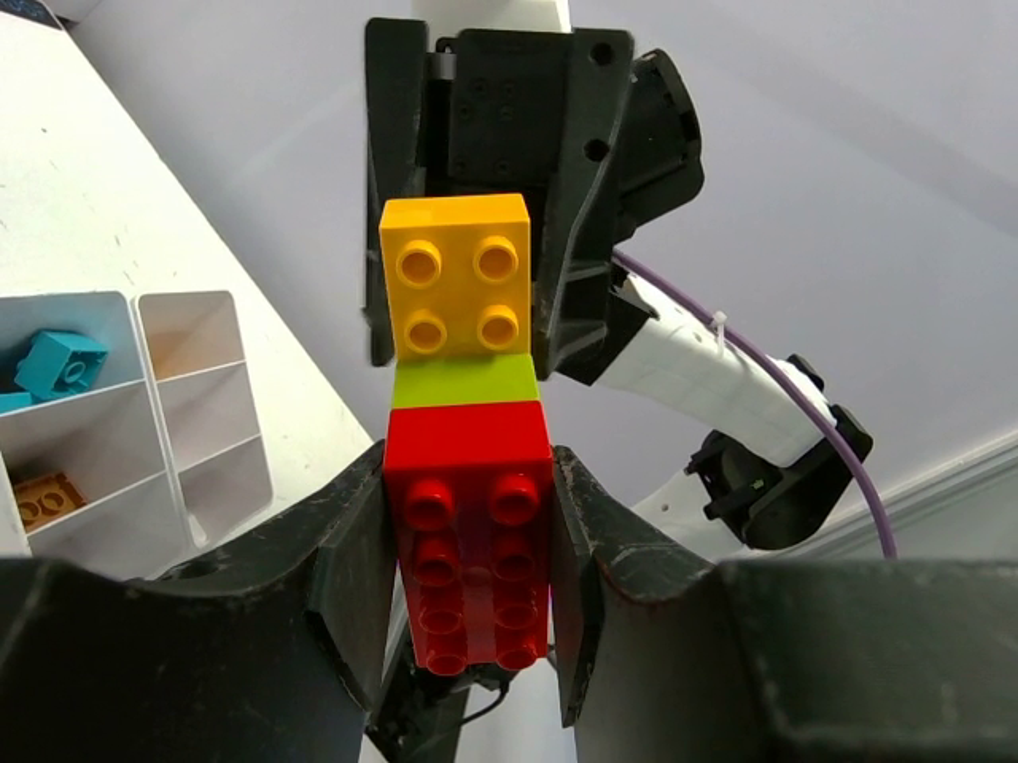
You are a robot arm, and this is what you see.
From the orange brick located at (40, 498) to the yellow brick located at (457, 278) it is 352 mm.
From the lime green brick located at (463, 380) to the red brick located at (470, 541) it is 35 mm.
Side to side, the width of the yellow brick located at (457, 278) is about 31 mm.
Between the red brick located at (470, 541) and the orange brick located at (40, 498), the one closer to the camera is the red brick.
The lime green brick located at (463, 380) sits 139 mm from the camera.
